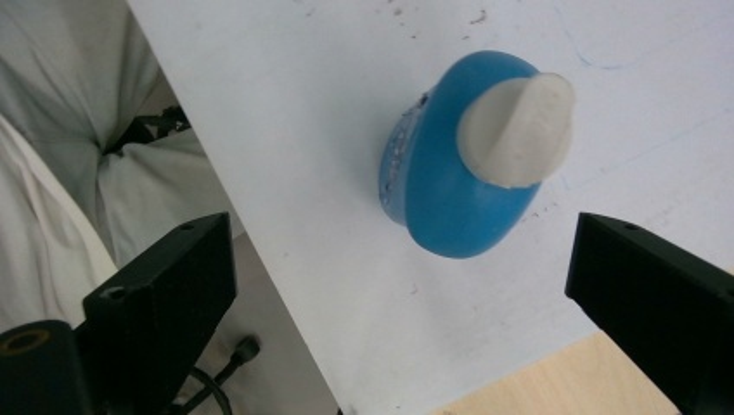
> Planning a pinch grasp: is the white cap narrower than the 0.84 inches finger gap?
Nope.
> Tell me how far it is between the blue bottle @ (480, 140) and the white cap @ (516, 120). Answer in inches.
0.5
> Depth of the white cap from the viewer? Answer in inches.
4.2
